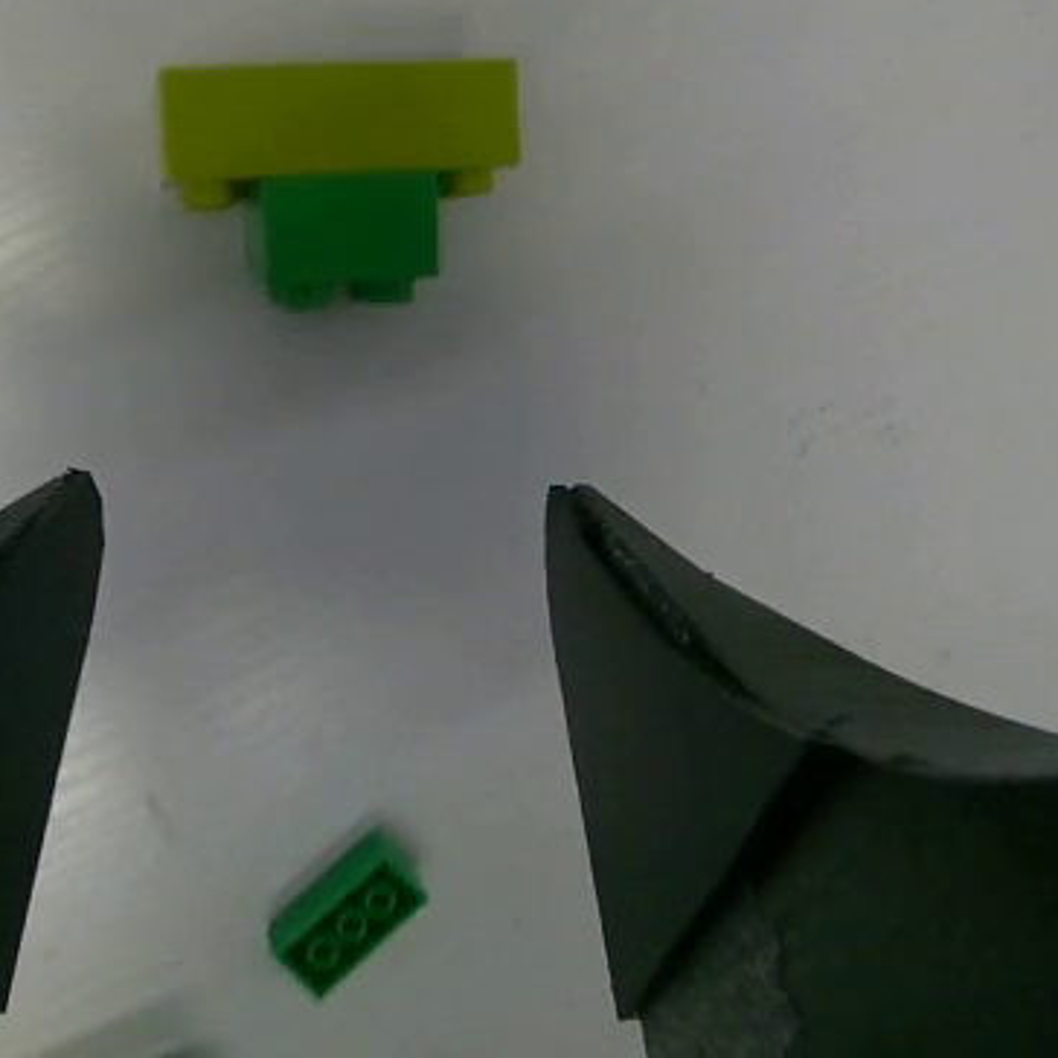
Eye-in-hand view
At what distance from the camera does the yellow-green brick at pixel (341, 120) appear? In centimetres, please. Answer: It's about 19.7 centimetres away.
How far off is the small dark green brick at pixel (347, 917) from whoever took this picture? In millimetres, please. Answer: It's roughly 236 millimetres from the lens.
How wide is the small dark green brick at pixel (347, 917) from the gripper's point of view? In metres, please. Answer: Close to 0.019 metres.
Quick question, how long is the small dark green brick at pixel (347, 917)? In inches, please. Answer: It's about 1.4 inches long.
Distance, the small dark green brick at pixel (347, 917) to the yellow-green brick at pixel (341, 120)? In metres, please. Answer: Close to 0.162 metres.
